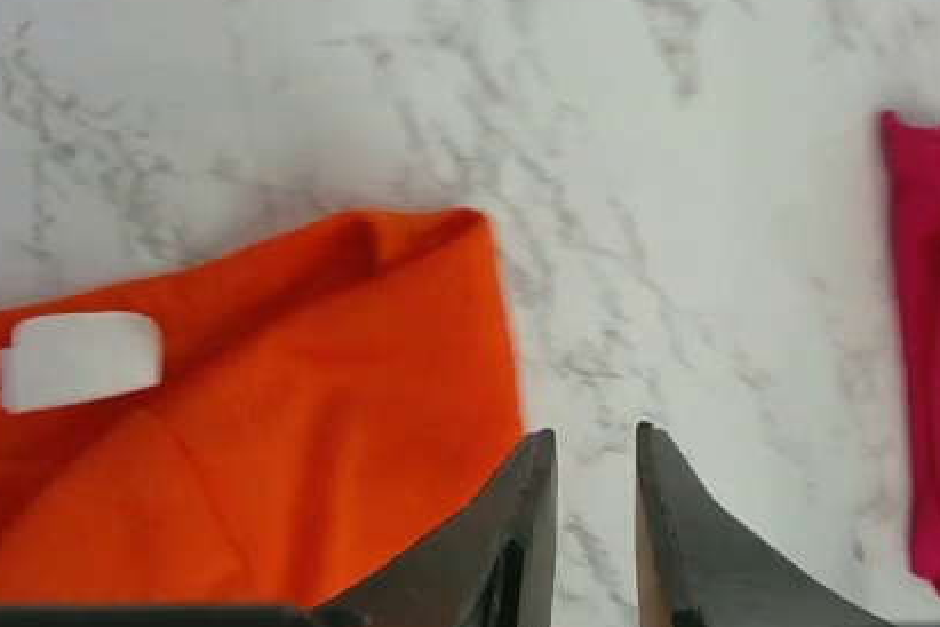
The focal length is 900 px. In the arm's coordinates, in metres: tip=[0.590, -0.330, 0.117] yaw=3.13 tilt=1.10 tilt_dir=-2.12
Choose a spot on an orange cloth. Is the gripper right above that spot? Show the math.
Orange cloth: pixel (330, 413)
Spot straight below the gripper: (348, 416)
Offset right in the image: about -0.005 m
Offset up in the image: about 0.001 m
Image right, in the arm's axes = (cos(yaw), sin(yaw)) = (cos(3.13), sin(3.13)) = (-1.000, 0.012)
Image up, in the arm's axes = (-sin(yaw), cos(yaw)) = (-0.012, -1.000)
Move = offset right * image right + offset up * image up = -0.005 * (-1.000, 0.012) + 0.001 * (-0.012, -1.000) = (0.005, -0.001) m
Goal = tip + move = (0.590, -0.330) + (0.005, -0.001) = (0.595, -0.331) m
Length of the move = sqrt(0.005^2 + (-0.001)^2) = 0.005 m
Lined up (within 0.02 m)? 0.005 < 0.02, so yes
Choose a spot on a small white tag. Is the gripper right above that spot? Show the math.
Small white tag: pixel (62, 360)
Spot straight below the gripper: (348, 416)
Offset right in the image: about -0.059 m
Offset up in the image: about 0.014 m
Image right, in the arm's axes = (cos(yaw), sin(yaw)) = (cos(3.13), sin(3.13)) = (-1.000, 0.012)
Image up, in the arm's axes = (-sin(yaw), cos(yaw)) = (-0.012, -1.000)
Move = offset right * image right + offset up * image up = -0.059 * (-1.000, 0.012) + 0.014 * (-0.012, -1.000) = (0.059, -0.015) m
Goal = tip + move = (0.590, -0.330) + (0.059, -0.015) = (0.649, -0.345) m
Length of the move = sqrt(0.059^2 + (-0.015)^2) = 0.061 m
Lined up (within 0.02 m)? 0.061 >= 0.02, so no
